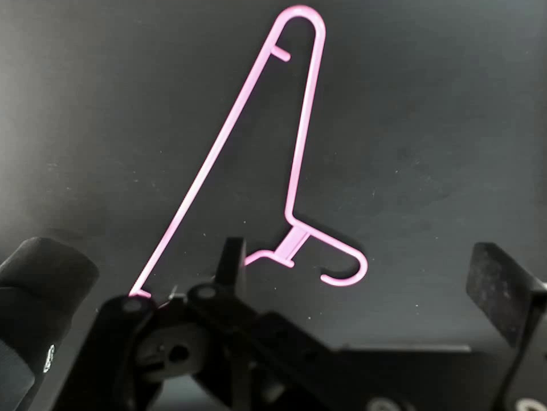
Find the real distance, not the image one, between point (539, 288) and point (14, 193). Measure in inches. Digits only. 17.6
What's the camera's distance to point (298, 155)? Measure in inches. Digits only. 14.6
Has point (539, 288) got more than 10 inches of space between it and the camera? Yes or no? No
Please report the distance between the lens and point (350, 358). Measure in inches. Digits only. 3.4
